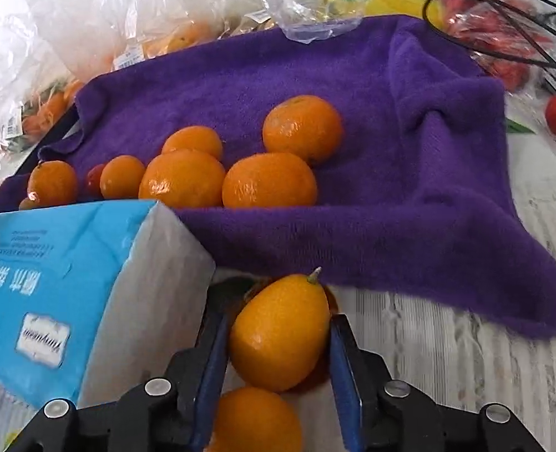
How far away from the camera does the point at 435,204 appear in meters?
0.10

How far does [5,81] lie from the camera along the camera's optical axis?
26.3 centimetres

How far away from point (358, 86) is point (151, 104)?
19.3 cm

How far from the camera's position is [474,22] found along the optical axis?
7.86 inches

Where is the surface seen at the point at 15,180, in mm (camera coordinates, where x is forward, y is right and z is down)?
(237, -234, -43)

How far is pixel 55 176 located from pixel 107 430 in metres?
0.21

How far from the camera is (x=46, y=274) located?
103 mm

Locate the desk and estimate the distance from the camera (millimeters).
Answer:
(466, 359), 106 millimeters

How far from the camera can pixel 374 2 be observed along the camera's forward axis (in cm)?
24.0

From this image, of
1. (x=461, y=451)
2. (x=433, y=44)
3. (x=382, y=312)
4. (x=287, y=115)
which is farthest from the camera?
(x=433, y=44)

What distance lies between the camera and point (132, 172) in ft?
0.62

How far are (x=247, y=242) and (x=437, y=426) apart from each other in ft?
0.31

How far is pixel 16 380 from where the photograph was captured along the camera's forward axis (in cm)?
8.3

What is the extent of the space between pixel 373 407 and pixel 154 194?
0.13m

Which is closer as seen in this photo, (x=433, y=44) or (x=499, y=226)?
(x=499, y=226)

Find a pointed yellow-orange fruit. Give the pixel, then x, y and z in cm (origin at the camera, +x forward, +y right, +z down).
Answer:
(280, 334), at (10.0, 0.1, 3.3)

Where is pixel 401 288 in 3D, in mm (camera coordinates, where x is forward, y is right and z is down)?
(127, 48, 24)

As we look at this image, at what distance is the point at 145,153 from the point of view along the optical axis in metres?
0.24

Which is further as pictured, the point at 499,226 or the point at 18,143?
the point at 18,143

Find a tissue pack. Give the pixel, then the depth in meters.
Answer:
[66, 287], 0.097 meters
